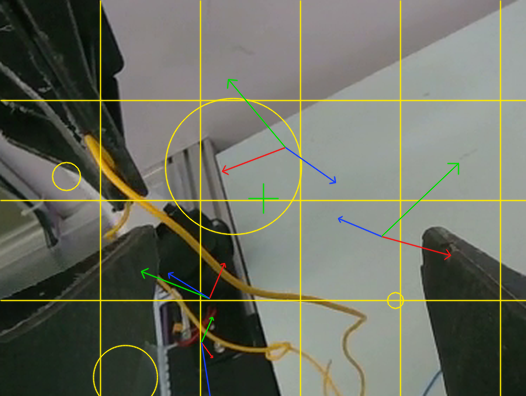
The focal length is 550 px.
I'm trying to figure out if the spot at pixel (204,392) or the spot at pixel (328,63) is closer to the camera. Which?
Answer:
the spot at pixel (204,392)
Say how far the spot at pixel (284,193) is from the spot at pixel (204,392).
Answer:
about 11.2 inches
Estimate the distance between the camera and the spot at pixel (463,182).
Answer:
about 25.7 inches
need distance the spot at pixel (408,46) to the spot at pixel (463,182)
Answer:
about 13.7 inches
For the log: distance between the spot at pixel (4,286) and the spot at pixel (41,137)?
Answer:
about 29.3 inches
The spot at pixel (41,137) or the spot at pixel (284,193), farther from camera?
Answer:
the spot at pixel (284,193)
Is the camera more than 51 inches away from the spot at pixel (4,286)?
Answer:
no
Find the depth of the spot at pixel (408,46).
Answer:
about 35.7 inches
